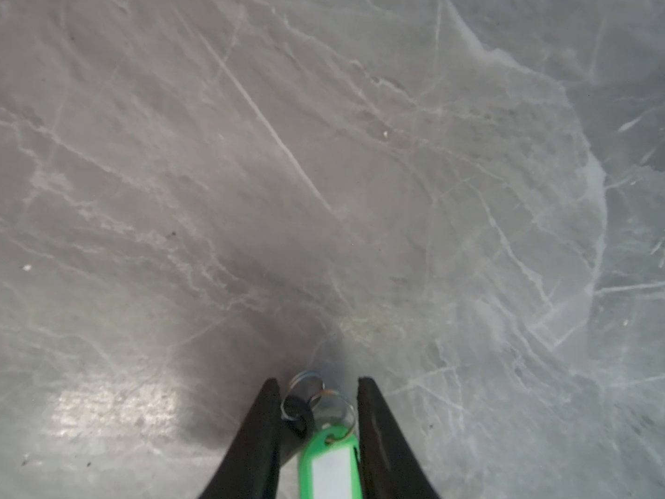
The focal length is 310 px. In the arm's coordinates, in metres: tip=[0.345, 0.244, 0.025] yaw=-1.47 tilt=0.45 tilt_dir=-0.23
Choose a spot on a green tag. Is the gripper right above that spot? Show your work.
Green tag: pixel (330, 462)
Going straight down, the gripper lands at: (309, 371)
Error right in the image ≈ 0.006 m
Error up in the image ≈ -0.026 m
Image right, in the arm's axes = (cos(yaw), sin(yaw)) = (cos(-1.47), sin(-1.47)) = (0.101, -0.995)
Image up, in the arm's axes = (-sin(yaw), cos(yaw)) = (0.995, 0.101)
Move = error right · image right + error up · image up = 0.006 · (0.101, -0.995) + (-0.026) · (0.995, 0.101) = (-0.025, -0.009) m
Target = tip + move = (0.345, 0.244) + (-0.025, -0.009) = (0.320, 0.235) m
Length of the move = √((-0.025)² + (-0.009)²) = 0.027 m
Lined up (within 0.02 m)? 0.027 ≥ 0.02, so no
